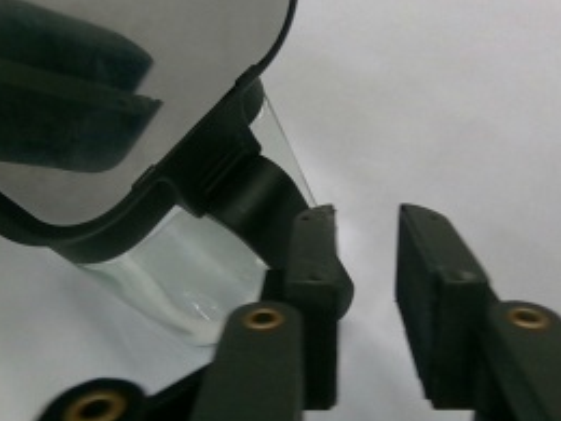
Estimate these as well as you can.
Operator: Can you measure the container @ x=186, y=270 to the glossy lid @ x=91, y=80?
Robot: 13 cm
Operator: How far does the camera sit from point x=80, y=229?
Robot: 8 cm
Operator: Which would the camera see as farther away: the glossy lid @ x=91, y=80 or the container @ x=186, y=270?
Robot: the container
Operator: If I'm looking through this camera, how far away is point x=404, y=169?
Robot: 19 cm
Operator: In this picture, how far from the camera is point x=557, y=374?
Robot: 5 cm
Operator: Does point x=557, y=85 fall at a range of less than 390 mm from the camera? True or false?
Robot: true
